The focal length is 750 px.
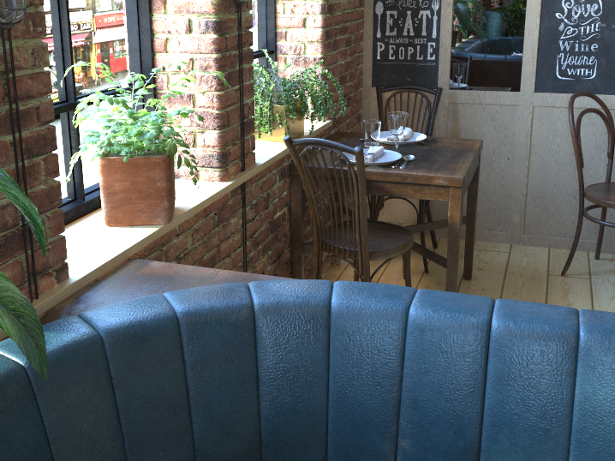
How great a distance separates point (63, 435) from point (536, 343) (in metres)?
0.95

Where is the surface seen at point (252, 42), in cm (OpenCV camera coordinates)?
(-20, -69, 273)

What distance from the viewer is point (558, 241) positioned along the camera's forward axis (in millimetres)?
4343

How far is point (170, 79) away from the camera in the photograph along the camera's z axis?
8.38 feet

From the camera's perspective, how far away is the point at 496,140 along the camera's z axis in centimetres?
428

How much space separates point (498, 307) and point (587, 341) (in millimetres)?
190

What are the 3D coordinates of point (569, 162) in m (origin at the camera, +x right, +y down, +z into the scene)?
(1.43, -0.38, 4.20)

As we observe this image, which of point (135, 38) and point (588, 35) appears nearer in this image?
point (135, 38)

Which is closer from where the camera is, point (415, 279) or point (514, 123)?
point (415, 279)

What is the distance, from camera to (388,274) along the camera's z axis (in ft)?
13.1

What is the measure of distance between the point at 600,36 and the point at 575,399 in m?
2.92

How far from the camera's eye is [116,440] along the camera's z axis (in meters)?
1.54

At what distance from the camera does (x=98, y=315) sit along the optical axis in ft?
5.23

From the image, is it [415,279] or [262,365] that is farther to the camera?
[415,279]

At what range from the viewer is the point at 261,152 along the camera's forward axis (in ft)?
10.1

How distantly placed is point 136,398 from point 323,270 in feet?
8.04

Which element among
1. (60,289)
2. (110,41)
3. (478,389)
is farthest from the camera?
(110,41)

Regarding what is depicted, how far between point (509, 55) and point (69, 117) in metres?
2.70

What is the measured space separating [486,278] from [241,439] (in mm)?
2517

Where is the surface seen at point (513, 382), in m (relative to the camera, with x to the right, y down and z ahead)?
(0.42, 0.31, 1.57)

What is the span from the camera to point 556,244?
435 centimetres

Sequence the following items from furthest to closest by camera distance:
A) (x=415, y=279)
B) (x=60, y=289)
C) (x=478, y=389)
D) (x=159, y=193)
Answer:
(x=415, y=279)
(x=159, y=193)
(x=60, y=289)
(x=478, y=389)

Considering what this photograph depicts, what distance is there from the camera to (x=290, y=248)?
3.41 meters
